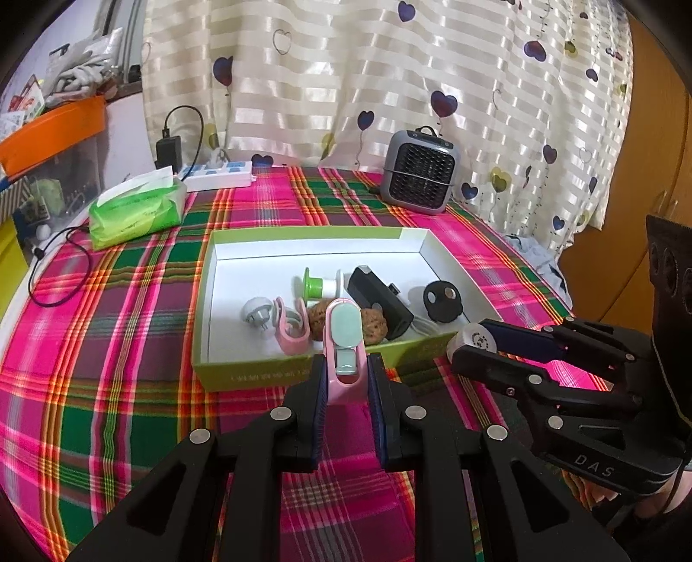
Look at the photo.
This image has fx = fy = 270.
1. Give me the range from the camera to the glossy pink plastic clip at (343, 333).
about 122 millimeters
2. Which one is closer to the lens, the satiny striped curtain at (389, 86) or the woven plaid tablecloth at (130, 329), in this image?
the woven plaid tablecloth
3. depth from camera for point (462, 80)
about 404 millimeters
